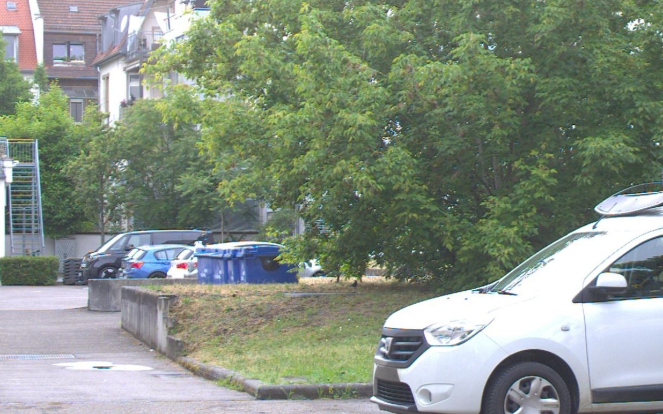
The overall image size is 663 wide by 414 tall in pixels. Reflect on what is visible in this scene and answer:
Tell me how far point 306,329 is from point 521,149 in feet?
12.0

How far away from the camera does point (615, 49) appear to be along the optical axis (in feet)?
84.6

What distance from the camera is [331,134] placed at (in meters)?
23.9

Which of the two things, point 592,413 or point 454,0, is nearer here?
point 592,413

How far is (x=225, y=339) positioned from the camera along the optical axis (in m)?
24.4

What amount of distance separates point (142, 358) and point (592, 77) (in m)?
7.45

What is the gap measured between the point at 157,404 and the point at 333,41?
725cm

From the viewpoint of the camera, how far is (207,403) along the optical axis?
59.0 feet

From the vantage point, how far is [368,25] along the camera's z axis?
82.1ft

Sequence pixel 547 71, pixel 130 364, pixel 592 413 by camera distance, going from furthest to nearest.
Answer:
pixel 130 364 > pixel 547 71 > pixel 592 413

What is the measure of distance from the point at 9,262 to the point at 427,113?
144ft

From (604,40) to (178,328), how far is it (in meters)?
7.00

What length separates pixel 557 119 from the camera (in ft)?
81.2

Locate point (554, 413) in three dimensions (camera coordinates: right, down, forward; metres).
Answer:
(1.56, 1.43, 12.79)

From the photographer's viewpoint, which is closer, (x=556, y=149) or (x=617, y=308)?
(x=617, y=308)

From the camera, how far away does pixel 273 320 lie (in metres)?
24.7

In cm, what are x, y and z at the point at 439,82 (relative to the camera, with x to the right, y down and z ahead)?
(135, -154, 2296)

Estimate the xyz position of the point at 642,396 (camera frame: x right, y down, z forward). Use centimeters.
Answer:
(220, 134, 1298)

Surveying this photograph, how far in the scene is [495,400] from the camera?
12718 mm

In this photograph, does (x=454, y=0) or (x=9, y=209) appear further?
(x=9, y=209)

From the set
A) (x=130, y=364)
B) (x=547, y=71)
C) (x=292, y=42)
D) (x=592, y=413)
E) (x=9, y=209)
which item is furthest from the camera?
(x=9, y=209)

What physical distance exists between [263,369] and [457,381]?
8594mm

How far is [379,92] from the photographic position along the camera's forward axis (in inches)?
938
